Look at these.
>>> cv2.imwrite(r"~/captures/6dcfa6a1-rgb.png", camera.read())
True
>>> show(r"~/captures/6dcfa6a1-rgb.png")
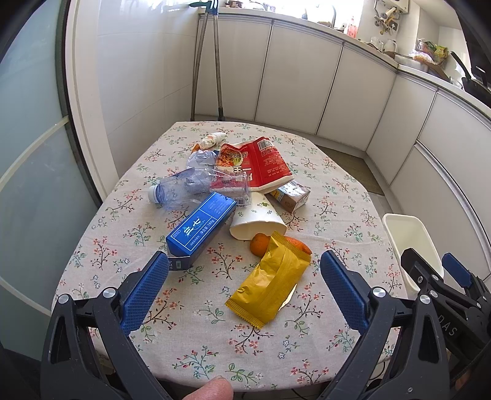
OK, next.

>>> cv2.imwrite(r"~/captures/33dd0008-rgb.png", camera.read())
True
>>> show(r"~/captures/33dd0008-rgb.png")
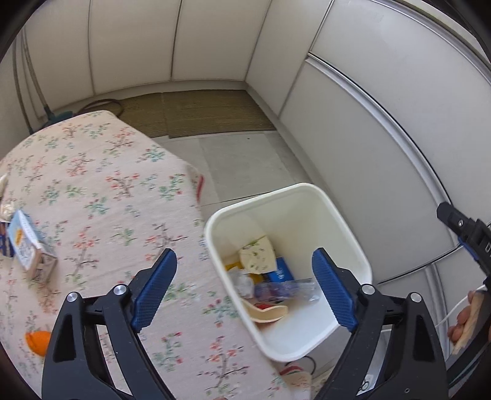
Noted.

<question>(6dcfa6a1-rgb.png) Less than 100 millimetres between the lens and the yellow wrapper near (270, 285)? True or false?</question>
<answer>False.</answer>
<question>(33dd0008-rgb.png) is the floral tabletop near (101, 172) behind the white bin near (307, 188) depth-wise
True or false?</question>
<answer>False.</answer>
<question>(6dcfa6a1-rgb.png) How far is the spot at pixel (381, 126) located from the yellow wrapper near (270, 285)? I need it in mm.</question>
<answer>1240 millimetres.</answer>
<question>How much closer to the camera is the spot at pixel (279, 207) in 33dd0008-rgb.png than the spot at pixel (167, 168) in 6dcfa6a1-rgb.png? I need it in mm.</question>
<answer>77 millimetres.</answer>
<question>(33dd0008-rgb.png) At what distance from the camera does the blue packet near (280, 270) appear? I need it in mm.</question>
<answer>448 millimetres.</answer>
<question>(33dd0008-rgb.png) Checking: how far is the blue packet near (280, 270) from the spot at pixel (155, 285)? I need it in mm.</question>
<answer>417 millimetres.</answer>
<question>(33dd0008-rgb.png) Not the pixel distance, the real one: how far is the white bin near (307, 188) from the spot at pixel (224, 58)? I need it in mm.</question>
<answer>830 millimetres.</answer>
